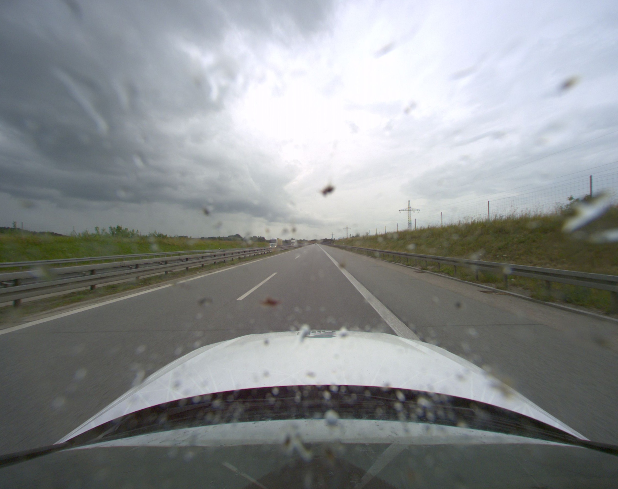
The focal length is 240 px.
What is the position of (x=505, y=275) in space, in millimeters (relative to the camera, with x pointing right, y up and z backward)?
(6865, -1043, -8180)

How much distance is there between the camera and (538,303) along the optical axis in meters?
5.82

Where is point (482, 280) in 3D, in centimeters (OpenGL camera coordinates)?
(625, -127, -845)

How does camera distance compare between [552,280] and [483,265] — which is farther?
[483,265]

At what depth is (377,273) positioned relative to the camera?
11196 mm

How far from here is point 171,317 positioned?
5034mm

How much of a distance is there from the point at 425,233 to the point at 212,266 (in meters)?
17.3

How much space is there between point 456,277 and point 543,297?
3.83 meters

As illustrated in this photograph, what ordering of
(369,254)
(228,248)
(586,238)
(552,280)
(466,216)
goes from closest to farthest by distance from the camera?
(552,280)
(586,238)
(466,216)
(369,254)
(228,248)

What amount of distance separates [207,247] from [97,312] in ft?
176

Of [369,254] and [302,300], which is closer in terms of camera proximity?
[302,300]

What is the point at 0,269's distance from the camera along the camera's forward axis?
648 inches

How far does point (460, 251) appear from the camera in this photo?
41.6ft

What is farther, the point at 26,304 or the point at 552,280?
the point at 26,304

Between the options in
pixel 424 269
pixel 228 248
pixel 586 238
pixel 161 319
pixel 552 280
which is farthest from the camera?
pixel 228 248

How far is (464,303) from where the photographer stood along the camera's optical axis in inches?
220

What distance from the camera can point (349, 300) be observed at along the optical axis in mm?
6300

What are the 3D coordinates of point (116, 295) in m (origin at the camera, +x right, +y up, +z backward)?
(-6.28, -1.63, -7.88)

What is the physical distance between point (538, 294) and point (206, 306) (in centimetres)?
844

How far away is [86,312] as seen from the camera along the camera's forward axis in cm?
577

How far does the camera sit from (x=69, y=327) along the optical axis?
15.5 ft

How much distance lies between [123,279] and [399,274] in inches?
435

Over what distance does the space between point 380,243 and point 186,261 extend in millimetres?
23466
